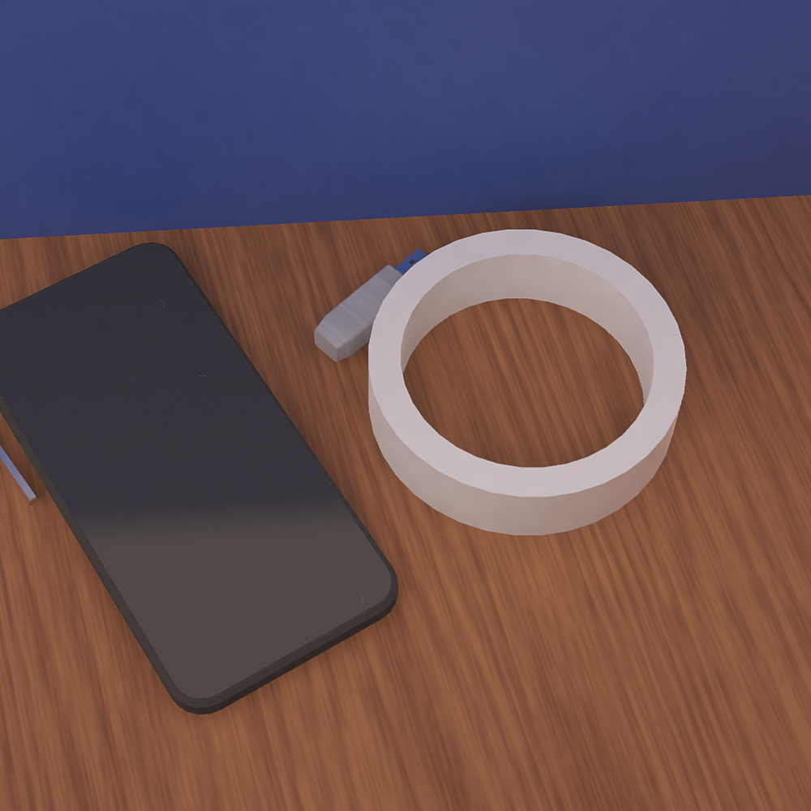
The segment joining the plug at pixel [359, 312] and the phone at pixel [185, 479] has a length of 7.8 cm.
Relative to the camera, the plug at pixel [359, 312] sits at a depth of 57.7 cm.
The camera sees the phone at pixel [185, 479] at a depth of 54.8 cm.
